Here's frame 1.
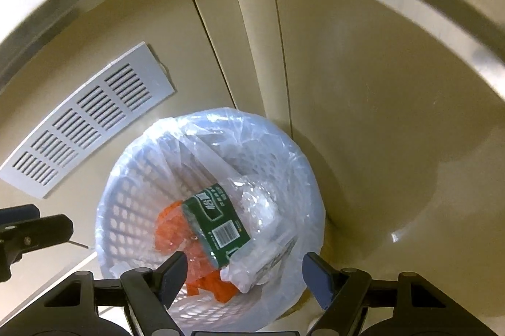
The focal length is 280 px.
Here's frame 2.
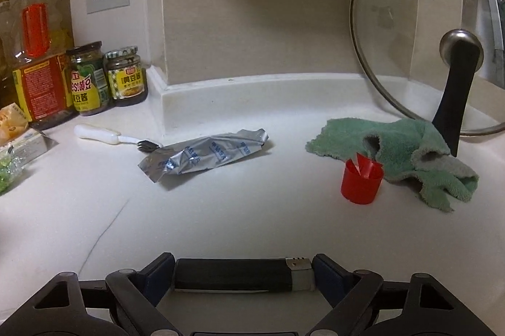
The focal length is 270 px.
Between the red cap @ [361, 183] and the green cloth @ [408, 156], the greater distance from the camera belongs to the green cloth.
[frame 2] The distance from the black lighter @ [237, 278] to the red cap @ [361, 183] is 131 mm.
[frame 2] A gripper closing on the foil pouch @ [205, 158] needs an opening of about 31 mm.
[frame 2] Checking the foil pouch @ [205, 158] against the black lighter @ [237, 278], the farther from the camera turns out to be the foil pouch.
